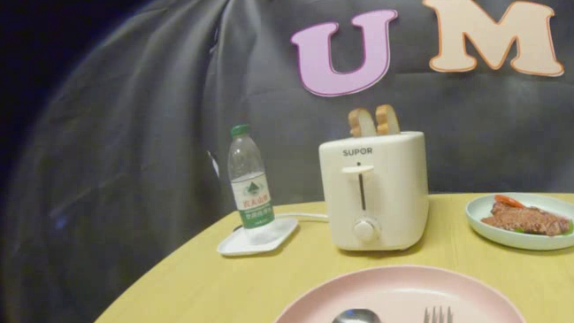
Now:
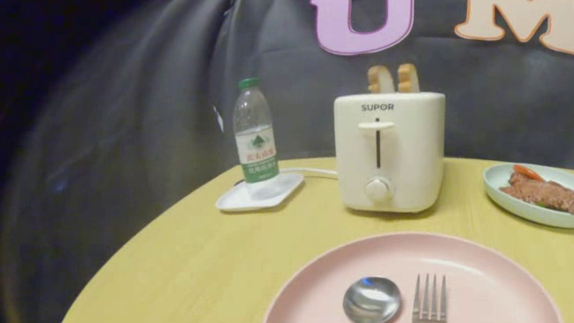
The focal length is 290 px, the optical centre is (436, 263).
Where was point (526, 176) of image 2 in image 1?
[507, 205]
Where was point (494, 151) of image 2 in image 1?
[479, 182]
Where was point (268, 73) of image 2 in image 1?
[257, 117]
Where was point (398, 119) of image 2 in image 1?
[378, 162]
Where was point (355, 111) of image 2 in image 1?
[338, 156]
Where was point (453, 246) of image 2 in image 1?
[435, 277]
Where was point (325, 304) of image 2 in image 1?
out of view
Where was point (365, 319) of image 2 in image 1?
out of view
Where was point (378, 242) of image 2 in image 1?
[363, 276]
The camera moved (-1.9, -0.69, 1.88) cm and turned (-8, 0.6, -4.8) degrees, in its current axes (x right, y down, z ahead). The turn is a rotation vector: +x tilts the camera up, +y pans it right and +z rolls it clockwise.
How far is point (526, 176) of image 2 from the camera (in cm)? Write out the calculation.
Match in image 1: (507, 205)
Lens distortion: too large to triangulate
Depth ≈ 44.1 cm
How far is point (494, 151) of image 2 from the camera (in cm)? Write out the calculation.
Match in image 1: (479, 182)
Lens distortion: too large to triangulate
Depth ≈ 67.1 cm
